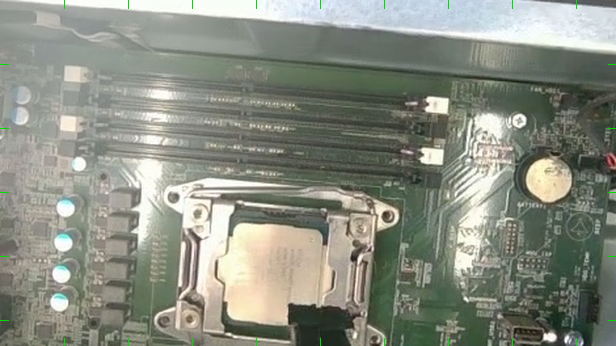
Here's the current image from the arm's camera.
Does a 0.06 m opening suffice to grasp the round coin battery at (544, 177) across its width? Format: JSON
{"value": true}
